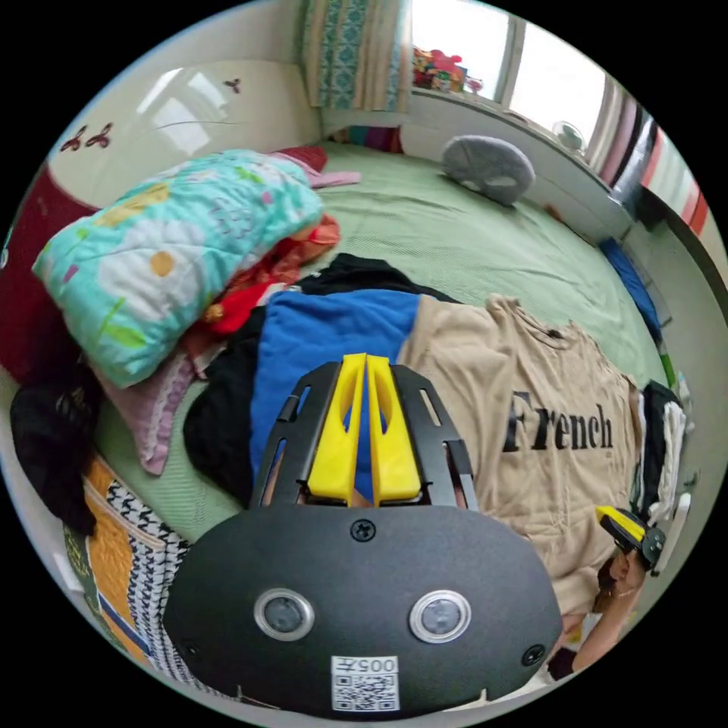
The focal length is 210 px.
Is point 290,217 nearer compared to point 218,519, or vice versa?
point 218,519

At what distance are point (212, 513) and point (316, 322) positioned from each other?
0.284 meters

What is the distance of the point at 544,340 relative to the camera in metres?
0.321

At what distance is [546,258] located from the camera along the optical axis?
501mm

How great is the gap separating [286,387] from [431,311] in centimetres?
18.2

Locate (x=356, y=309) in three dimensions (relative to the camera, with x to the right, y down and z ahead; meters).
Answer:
(-0.014, -0.073, 0.255)

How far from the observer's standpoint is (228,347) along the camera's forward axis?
240 mm

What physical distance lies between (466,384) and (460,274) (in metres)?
0.284

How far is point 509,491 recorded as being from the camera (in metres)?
0.226

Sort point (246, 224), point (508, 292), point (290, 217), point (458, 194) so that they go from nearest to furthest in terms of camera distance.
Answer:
1. point (246, 224)
2. point (290, 217)
3. point (508, 292)
4. point (458, 194)

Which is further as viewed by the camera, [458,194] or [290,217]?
[458,194]

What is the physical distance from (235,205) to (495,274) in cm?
49.7

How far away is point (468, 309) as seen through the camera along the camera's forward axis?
0.279 m

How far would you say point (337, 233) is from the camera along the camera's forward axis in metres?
0.424

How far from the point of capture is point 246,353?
8.81 inches

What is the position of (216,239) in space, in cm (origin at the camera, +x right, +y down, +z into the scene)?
(-17.8, -15.2, 18.5)

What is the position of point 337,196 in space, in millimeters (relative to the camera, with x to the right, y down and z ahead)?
(-88, -510, 508)

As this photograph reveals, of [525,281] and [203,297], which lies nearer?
[203,297]

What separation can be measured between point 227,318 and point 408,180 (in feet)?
2.691

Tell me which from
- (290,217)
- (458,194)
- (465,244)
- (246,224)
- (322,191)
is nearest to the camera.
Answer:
(246,224)

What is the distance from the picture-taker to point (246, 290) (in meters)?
0.276

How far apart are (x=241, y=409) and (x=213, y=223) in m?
0.221

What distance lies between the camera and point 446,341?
0.763 ft
